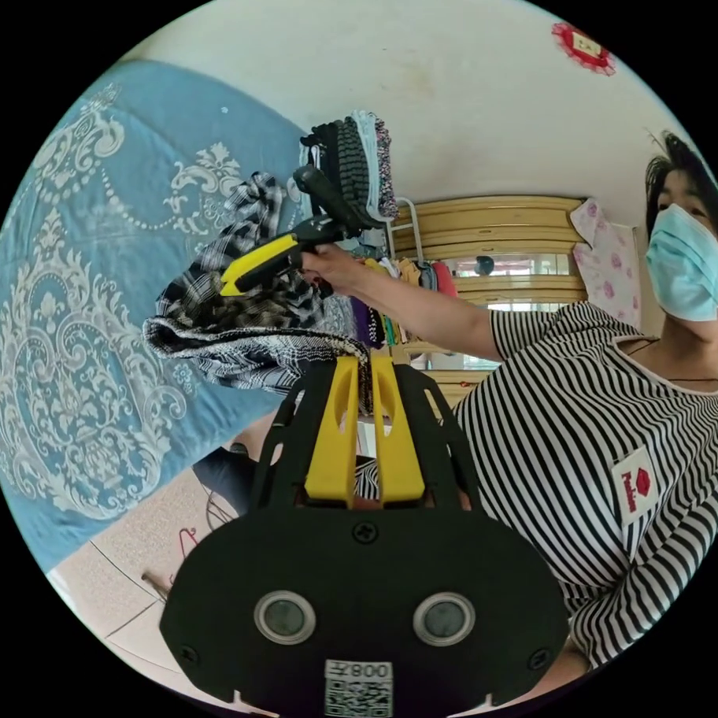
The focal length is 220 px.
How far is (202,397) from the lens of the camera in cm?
48.1

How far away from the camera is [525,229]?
1589 mm

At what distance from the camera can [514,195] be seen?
1546 mm

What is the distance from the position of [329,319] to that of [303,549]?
104.2 cm

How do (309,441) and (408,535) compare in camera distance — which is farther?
(309,441)

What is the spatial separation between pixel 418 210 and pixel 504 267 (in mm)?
1038

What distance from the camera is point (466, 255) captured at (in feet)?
6.174

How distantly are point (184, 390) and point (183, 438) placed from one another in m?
0.117

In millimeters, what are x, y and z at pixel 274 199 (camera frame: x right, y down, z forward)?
(-296, -555, 627)

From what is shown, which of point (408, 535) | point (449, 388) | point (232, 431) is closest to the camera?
point (408, 535)

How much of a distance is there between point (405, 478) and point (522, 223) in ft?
8.508

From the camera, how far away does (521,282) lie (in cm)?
177.7

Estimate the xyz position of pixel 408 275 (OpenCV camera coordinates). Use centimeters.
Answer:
(27.5, -46.9, 118.6)

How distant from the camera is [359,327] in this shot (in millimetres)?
1287

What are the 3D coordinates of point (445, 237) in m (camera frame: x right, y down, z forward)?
(0.846, -1.201, 1.900)

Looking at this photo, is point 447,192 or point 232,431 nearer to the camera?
point 232,431

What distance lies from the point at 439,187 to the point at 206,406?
2309 millimetres

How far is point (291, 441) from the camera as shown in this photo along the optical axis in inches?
2.96

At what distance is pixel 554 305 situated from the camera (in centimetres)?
167.1

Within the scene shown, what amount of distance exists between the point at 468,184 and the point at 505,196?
478 mm

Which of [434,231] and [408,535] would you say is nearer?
[408,535]

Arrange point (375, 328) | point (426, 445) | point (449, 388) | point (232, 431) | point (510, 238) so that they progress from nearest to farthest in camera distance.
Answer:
point (426, 445) → point (232, 431) → point (375, 328) → point (510, 238) → point (449, 388)

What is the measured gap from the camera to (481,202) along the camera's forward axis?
1.692 meters
